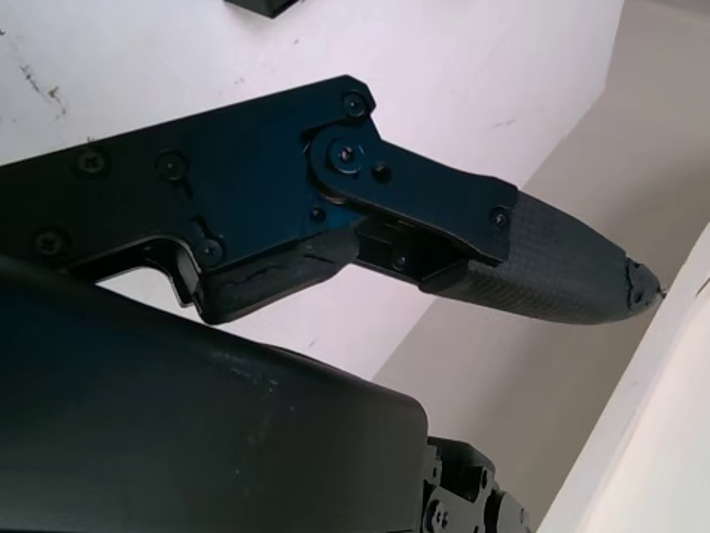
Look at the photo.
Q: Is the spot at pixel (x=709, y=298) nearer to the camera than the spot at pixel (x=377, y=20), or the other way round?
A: The spot at pixel (x=377, y=20).
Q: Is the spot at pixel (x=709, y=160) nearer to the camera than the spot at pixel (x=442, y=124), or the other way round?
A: The spot at pixel (x=442, y=124).
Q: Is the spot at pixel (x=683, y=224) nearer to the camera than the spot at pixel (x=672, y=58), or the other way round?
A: The spot at pixel (x=683, y=224).
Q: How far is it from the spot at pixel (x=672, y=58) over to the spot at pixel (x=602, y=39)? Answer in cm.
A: About 58.9 cm apart.
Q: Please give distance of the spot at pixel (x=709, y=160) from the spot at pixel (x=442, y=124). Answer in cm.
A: Just about 88.0 cm.
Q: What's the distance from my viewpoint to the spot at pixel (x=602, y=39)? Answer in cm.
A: It's 85.6 cm away.
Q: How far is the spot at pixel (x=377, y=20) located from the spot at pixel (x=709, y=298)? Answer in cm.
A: It comes to 88.1 cm.
